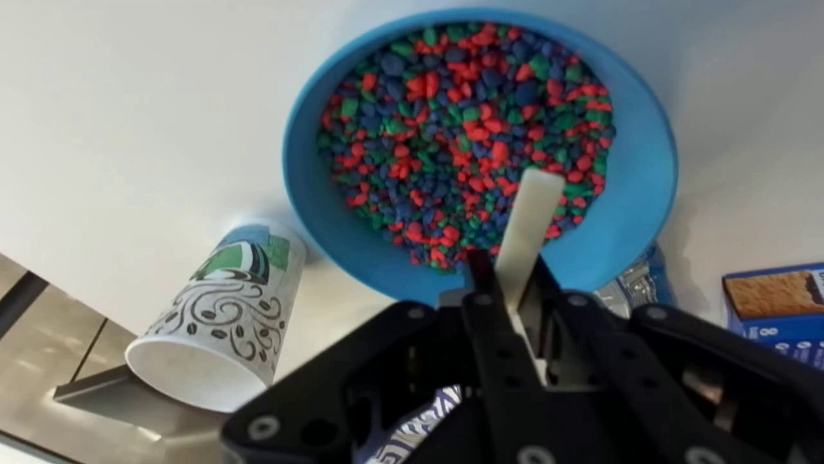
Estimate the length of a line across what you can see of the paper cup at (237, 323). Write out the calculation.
Real size ≈ 7.4 cm
Edges: (189, 281), (277, 359)
Size in the image = √((277 - 189)² + (359 - 281)²) = 118 px
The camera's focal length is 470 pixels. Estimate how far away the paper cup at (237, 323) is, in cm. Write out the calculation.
Distance = focal length × real size / size in the image = 470 × 7.4 / 118 = 29.5 cm
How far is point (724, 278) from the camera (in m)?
0.316
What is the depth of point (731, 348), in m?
0.107
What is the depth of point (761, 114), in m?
0.238
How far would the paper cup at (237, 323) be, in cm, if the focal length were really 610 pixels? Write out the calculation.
Distance = focal length × real size / size in the image = 610 × 7.4 / 118 = 38.3 cm
